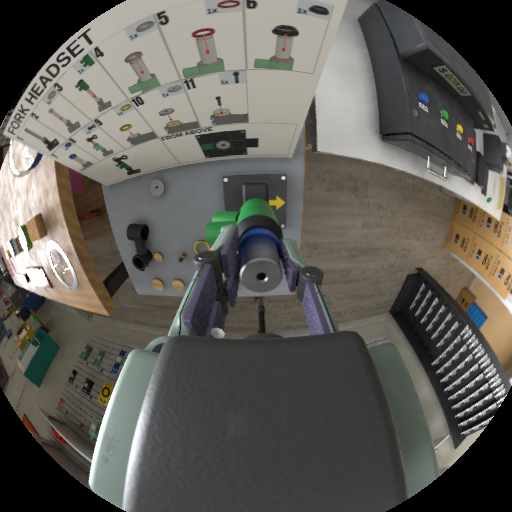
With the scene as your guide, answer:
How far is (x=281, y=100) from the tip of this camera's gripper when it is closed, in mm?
187

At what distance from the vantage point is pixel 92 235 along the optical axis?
0.809 metres

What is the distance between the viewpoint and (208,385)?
16mm

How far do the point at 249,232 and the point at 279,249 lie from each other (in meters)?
0.028

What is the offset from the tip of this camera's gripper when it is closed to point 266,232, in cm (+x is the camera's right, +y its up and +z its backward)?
(0.5, 2.1, -0.3)

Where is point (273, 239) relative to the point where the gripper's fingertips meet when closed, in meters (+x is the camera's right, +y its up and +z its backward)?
(0.010, 0.015, -0.003)

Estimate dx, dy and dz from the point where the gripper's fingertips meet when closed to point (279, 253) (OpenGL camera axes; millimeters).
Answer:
(16, 5, -9)

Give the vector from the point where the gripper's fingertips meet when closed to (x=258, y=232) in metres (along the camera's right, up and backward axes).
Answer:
(-0.001, 0.021, -0.001)

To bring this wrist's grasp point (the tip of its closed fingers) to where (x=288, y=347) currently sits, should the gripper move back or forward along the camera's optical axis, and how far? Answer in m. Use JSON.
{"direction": "back", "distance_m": 0.112}

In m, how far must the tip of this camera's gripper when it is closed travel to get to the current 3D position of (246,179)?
0.218

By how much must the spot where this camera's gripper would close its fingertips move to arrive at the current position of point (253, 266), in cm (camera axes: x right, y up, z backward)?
(-0.5, -0.4, 2.4)

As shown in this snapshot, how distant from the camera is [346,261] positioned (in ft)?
4.342

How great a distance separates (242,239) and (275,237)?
2.7 cm

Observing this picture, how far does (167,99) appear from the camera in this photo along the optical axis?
12.0 centimetres

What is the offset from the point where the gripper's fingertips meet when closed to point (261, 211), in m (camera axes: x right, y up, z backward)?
(0.002, 0.048, -0.041)

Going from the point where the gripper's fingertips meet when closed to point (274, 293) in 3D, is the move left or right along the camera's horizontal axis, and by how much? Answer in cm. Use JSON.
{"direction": "right", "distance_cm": 4.5}

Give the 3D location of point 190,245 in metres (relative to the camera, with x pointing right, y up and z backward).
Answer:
(-0.147, 0.024, -0.370)

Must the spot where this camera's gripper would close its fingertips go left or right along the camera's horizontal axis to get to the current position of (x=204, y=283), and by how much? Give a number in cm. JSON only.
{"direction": "left", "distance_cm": 2.6}

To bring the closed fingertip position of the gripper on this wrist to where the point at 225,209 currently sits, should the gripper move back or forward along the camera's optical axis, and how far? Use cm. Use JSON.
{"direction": "forward", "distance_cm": 19.0}
